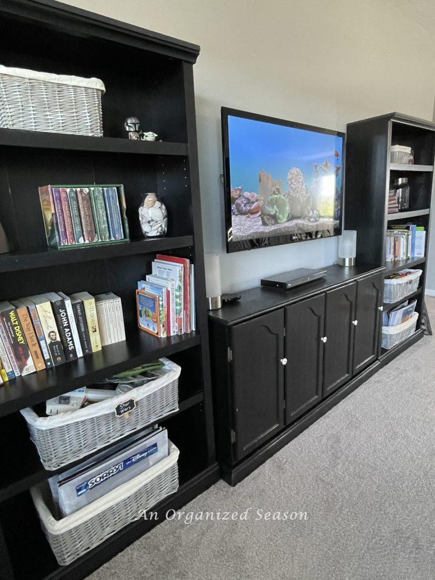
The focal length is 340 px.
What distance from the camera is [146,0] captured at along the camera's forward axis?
56.8 inches

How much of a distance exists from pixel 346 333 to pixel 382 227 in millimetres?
843

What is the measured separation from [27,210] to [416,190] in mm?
2998

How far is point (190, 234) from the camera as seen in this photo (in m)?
1.39

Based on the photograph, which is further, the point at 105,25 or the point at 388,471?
the point at 388,471

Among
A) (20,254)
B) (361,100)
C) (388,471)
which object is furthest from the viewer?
(361,100)

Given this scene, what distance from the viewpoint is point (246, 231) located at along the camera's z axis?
1.88m

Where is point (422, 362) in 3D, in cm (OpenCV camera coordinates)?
(160, 56, 268)

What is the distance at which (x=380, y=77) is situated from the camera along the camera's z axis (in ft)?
8.95

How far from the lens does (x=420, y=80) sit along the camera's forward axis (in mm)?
3191

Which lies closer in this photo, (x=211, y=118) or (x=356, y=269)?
(x=211, y=118)

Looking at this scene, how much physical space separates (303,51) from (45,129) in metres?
1.78

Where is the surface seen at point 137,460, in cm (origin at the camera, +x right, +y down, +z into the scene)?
(-32, 67, 136)

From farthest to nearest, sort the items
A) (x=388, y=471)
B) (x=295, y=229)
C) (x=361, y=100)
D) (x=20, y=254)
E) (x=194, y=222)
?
1. (x=361, y=100)
2. (x=295, y=229)
3. (x=388, y=471)
4. (x=194, y=222)
5. (x=20, y=254)

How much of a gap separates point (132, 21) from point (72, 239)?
3.27 feet

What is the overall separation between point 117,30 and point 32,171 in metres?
0.54

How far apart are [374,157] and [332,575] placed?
7.65ft

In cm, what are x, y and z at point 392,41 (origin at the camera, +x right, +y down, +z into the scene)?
(139, -198, 273)

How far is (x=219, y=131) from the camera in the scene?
1.79m

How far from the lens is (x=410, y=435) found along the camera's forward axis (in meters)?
1.88

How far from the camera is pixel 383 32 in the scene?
2.62 metres

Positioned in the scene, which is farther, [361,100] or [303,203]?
[361,100]

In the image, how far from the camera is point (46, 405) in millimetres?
1168
